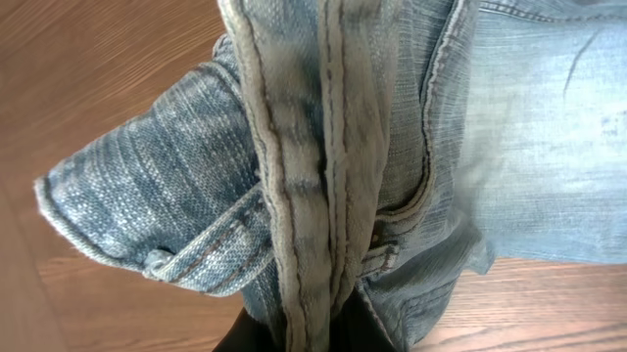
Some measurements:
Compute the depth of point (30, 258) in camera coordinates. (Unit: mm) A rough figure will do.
578
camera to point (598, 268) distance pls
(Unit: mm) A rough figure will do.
275
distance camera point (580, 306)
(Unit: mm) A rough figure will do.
287
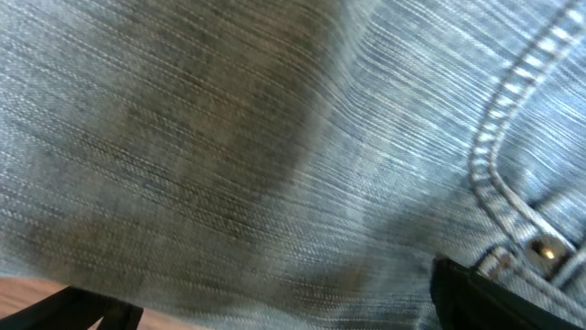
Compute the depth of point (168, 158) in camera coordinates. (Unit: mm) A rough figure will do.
90
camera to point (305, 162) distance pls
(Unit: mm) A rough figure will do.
94
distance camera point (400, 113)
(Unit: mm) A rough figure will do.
97
